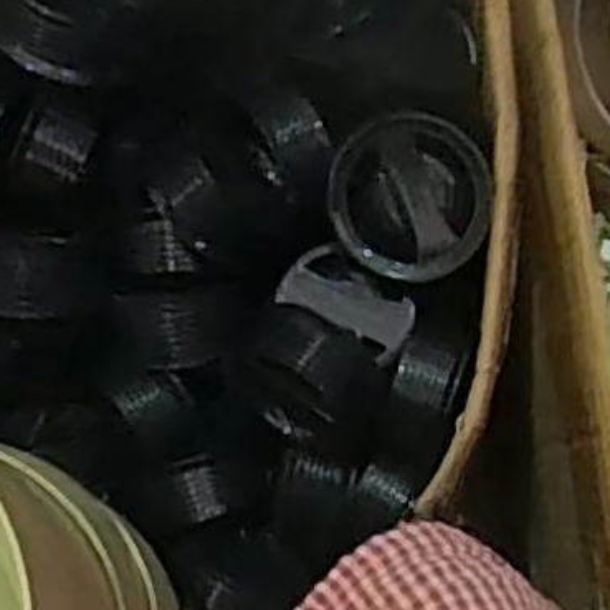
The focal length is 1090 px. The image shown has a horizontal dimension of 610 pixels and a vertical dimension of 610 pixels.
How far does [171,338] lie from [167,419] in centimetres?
3.6

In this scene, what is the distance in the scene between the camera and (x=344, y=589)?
0.36 m

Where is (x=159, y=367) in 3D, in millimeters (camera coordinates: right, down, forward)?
(-64, 28, 488)

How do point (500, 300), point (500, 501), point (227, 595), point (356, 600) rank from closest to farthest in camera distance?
point (356, 600)
point (500, 300)
point (227, 595)
point (500, 501)

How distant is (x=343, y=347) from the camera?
0.49m

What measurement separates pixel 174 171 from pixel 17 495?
0.17 metres

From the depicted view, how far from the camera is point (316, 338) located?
0.49m

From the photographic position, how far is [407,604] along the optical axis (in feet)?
1.11

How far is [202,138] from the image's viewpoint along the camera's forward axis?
0.48 meters

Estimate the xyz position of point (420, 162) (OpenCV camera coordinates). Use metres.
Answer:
(0.051, -0.062, 0.486)

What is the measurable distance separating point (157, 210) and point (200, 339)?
0.06 metres

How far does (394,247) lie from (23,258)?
16.2cm

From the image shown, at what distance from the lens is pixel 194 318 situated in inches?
19.30

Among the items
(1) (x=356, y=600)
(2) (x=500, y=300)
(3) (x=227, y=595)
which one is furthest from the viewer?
(3) (x=227, y=595)

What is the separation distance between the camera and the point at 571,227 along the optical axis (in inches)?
17.45

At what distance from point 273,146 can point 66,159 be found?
0.09m

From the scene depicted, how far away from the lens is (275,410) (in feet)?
1.60

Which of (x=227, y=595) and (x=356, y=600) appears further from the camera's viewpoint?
(x=227, y=595)

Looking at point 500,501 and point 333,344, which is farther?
point 500,501

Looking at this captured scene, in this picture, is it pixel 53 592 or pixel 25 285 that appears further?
pixel 25 285

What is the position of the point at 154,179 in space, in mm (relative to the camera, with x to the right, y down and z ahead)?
(-65, -54, 484)

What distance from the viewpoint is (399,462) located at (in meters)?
0.49

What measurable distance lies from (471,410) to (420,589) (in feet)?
0.34
